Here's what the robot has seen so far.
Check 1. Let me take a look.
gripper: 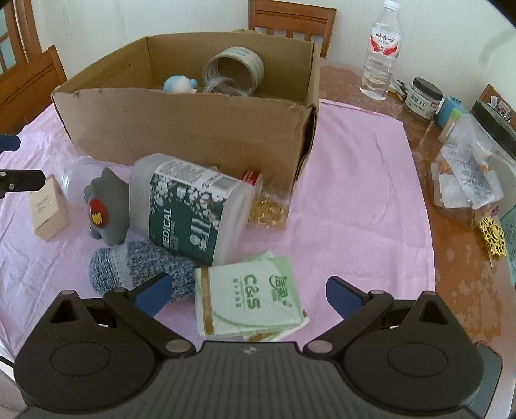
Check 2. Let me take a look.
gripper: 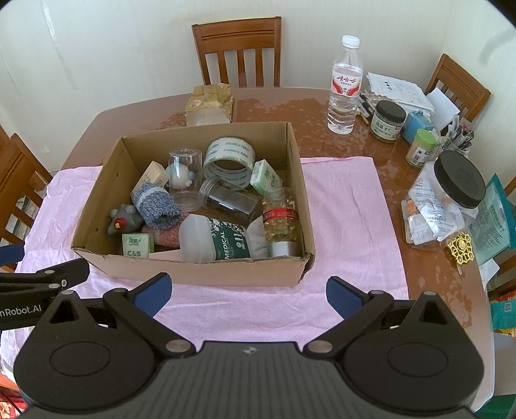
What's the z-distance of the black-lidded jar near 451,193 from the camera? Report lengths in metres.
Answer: 0.224 metres
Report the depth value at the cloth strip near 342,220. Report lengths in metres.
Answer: 0.361 metres
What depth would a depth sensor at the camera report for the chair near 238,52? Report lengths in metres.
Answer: 0.882 metres
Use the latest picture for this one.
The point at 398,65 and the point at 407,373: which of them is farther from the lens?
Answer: the point at 398,65
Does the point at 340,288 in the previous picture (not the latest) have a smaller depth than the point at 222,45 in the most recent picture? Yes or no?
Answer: yes
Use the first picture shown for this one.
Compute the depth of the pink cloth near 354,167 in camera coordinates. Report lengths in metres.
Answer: 0.264 metres
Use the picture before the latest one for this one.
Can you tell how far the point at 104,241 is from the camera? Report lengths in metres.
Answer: 0.150 metres
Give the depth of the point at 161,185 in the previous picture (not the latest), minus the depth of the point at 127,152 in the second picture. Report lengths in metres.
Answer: -0.230 metres
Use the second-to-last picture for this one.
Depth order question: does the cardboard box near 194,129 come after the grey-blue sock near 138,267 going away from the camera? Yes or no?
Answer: yes
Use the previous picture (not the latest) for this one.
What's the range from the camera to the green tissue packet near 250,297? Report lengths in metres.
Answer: 0.140 metres
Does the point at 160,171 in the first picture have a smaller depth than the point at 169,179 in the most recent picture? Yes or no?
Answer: yes
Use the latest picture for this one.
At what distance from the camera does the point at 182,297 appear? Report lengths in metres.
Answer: 0.312 metres
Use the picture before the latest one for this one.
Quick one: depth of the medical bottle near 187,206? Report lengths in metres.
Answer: 0.145 metres
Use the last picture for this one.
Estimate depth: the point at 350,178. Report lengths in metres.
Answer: 0.405 metres
